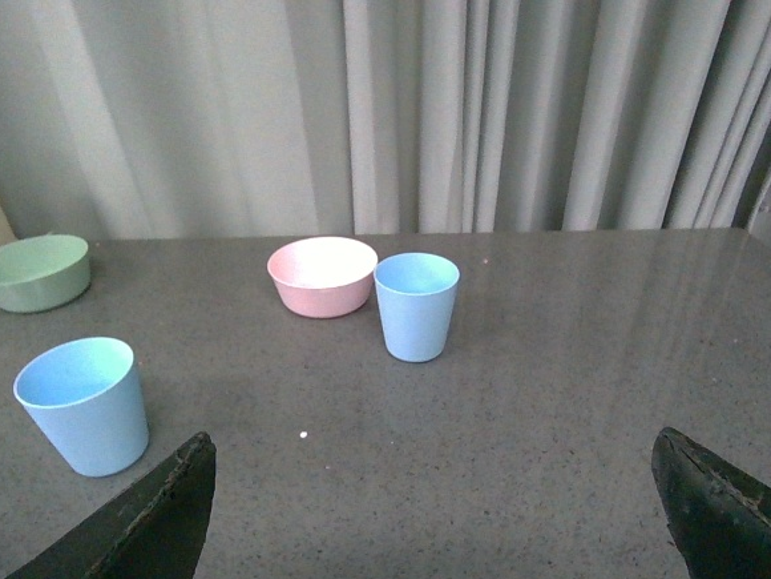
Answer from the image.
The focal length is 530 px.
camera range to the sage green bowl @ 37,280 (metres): 0.57
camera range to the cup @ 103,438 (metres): 0.37
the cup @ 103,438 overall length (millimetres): 102
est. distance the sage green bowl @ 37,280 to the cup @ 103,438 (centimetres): 30
